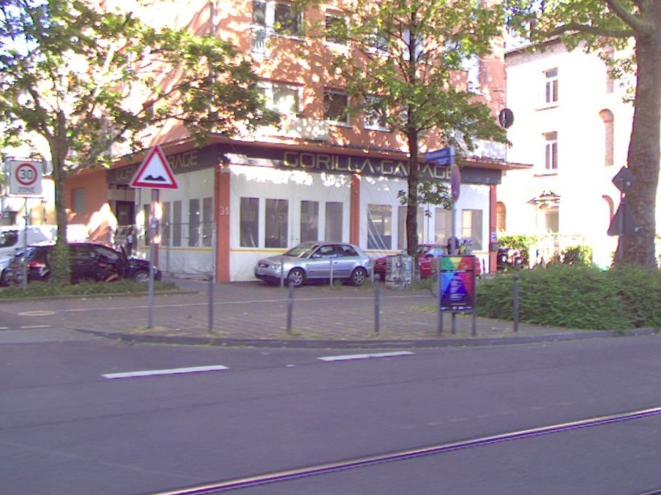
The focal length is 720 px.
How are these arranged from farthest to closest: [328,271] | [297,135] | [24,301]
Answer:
[297,135]
[328,271]
[24,301]

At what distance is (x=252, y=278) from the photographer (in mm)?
23610

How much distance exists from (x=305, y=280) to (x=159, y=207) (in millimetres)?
8528

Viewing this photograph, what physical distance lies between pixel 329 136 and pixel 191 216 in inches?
227

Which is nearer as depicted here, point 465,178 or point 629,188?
point 629,188

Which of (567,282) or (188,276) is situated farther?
(188,276)

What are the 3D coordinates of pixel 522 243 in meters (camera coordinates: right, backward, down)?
(10.28, -39.83, -0.21)

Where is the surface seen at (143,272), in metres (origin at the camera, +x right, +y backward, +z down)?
(-5.66, -21.41, 0.73)

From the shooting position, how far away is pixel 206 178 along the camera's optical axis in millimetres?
24974

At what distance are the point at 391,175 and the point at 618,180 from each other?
14.0 metres

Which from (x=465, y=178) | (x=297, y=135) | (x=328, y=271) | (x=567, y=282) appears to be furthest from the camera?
(x=465, y=178)

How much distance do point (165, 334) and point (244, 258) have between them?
13176 mm

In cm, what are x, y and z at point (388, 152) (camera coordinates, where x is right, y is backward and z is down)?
(216, -2774, -350)

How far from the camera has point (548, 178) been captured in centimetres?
4272

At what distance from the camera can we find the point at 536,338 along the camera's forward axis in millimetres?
11472

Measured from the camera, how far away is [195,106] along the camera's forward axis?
2111 cm

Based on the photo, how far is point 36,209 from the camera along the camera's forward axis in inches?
1728

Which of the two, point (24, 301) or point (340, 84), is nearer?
point (24, 301)

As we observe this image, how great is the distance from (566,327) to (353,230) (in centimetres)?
1523

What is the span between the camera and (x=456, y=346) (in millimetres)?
10754

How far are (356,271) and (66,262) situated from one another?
9732 millimetres

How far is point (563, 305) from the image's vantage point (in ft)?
44.8

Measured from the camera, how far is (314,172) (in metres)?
26.3
